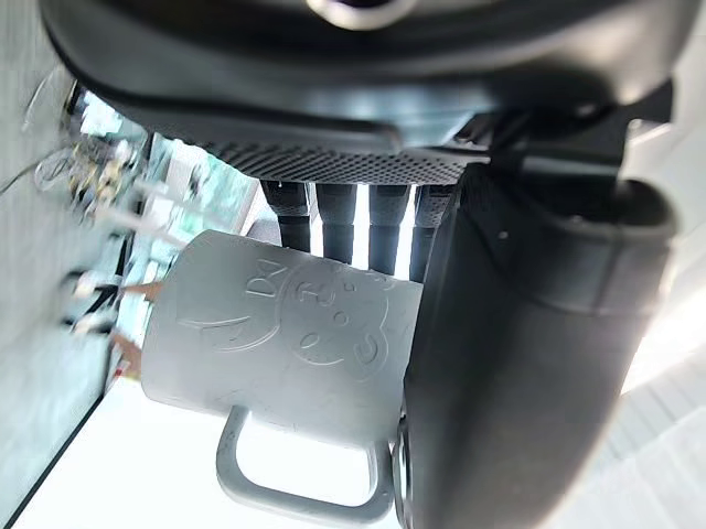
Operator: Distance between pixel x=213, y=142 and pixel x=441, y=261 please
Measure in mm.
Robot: 49 mm.
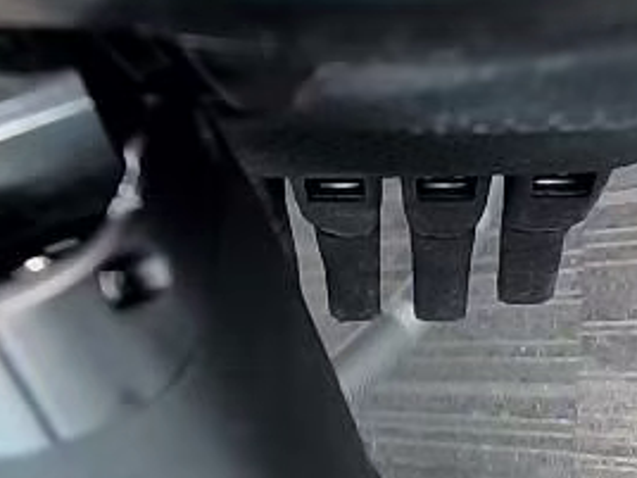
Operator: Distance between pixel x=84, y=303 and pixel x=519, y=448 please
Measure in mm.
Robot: 643 mm.
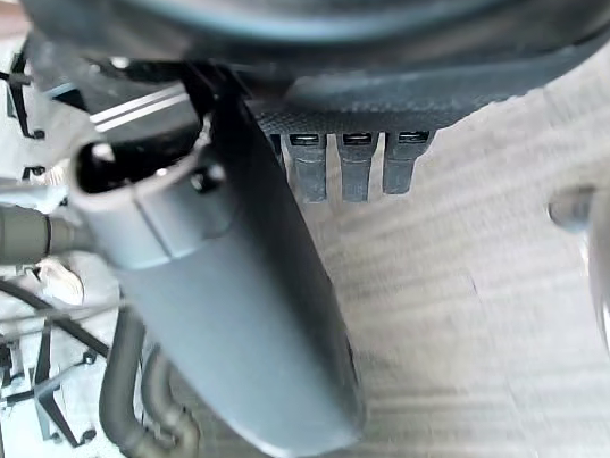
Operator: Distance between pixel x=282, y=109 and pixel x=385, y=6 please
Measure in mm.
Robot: 35 mm.
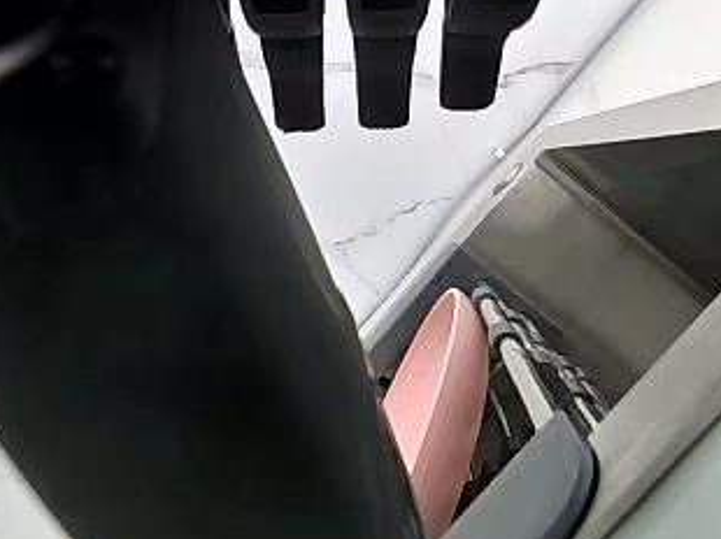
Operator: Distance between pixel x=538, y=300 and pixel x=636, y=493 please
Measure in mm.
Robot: 316 mm.
